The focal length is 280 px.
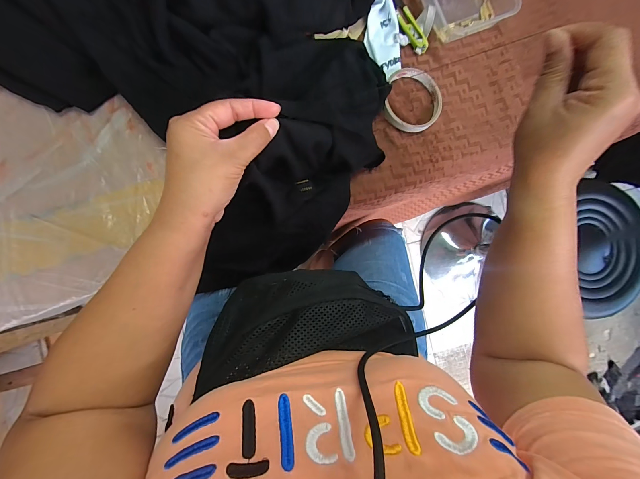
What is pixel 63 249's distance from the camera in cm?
34.7

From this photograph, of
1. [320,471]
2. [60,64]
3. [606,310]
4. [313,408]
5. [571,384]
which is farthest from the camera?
[606,310]

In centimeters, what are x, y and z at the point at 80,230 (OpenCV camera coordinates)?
(-29.2, -1.1, 34.9)

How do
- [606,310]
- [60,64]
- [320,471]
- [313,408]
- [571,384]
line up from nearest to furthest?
1. [320,471]
2. [313,408]
3. [571,384]
4. [60,64]
5. [606,310]

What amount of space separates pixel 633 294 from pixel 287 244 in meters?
0.807

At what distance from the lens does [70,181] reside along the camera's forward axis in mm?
352

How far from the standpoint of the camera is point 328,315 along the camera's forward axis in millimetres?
284

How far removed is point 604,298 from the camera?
65.6 cm

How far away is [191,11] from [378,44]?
9.24 inches

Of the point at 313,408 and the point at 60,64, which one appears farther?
the point at 60,64

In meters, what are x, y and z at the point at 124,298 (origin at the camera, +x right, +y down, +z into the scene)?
(-0.149, 0.045, 0.218)

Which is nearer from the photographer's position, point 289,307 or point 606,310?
point 289,307

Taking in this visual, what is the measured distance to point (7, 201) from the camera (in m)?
0.343

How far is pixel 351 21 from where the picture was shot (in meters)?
0.381

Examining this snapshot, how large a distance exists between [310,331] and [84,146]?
0.357 m

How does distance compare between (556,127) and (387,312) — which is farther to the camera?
(387,312)

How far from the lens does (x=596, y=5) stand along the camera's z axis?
0.452 m

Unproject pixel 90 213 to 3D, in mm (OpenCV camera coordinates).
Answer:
(-280, -32, 350)

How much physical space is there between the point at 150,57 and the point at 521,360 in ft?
1.686

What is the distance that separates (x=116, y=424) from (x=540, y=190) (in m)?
0.379

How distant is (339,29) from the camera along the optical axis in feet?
1.233

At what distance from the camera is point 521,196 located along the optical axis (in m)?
0.249

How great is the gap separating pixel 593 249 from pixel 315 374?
2.601 ft
